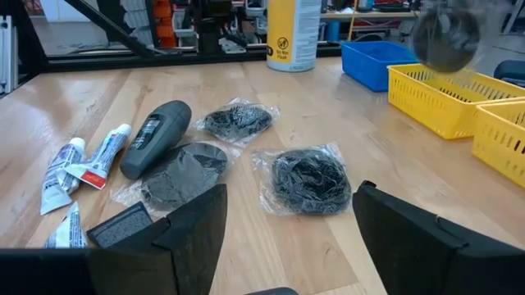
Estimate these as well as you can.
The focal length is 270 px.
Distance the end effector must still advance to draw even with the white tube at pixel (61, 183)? about 123 mm
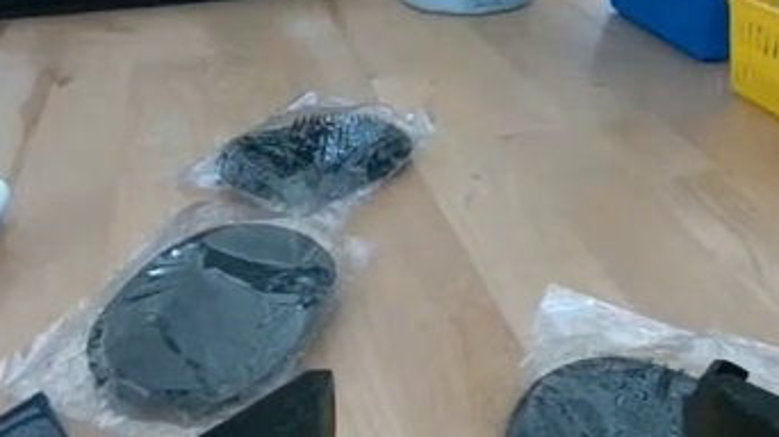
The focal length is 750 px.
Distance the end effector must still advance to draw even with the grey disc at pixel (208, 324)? about 136 mm
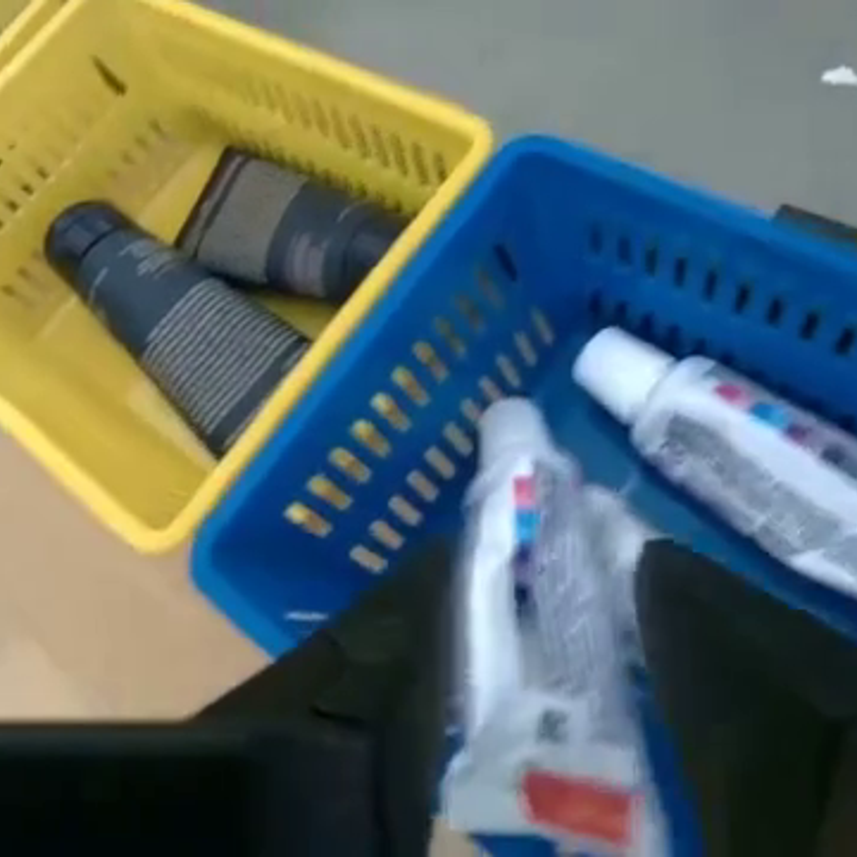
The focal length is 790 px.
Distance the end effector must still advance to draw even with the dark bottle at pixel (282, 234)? about 125 mm
